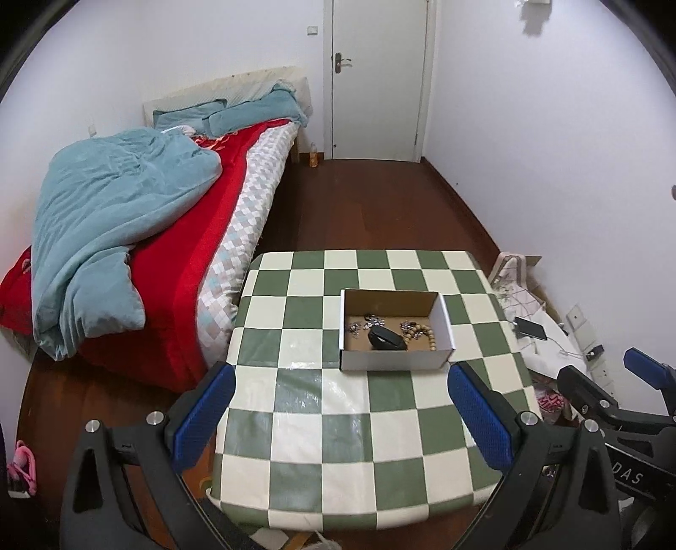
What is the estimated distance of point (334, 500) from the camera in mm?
273

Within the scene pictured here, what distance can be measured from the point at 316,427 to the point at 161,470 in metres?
0.35

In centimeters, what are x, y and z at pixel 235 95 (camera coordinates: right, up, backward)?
(-88.2, 161.0, -161.6)

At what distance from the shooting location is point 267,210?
84.9cm

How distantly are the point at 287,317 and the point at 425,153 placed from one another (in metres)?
2.37

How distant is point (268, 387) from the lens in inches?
15.56

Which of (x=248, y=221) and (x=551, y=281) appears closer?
(x=248, y=221)

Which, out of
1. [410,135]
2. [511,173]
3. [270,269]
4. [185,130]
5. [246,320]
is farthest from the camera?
[410,135]

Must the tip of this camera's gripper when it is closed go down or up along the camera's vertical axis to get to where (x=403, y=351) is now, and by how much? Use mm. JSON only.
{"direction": "down", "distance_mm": 62}

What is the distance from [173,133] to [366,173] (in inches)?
62.72

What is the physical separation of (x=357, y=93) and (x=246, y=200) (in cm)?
175.7

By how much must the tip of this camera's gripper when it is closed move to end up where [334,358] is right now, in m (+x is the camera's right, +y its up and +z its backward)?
(-0.010, -0.089, -0.306)

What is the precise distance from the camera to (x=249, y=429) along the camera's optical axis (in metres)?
0.34

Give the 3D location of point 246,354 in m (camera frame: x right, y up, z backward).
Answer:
(-0.168, -0.121, -0.435)

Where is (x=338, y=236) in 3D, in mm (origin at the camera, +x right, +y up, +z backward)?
(-8, 277, -1416)

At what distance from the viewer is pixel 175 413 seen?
0.227 ft

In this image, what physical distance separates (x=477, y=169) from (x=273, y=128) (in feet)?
4.40

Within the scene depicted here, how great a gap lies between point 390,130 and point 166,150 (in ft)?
6.46

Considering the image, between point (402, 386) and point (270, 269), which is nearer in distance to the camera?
point (402, 386)

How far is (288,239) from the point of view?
4.592 ft

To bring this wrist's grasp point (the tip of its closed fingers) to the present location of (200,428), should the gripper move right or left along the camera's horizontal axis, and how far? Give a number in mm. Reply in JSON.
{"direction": "left", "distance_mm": 50}

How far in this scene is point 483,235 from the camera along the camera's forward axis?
1397mm

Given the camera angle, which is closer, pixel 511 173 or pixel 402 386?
pixel 402 386

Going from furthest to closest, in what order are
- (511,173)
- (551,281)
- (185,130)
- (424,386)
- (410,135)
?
(410,135)
(185,130)
(511,173)
(551,281)
(424,386)

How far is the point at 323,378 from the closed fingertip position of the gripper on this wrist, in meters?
0.30

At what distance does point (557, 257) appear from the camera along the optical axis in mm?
803

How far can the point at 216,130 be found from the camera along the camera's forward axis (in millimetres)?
1477
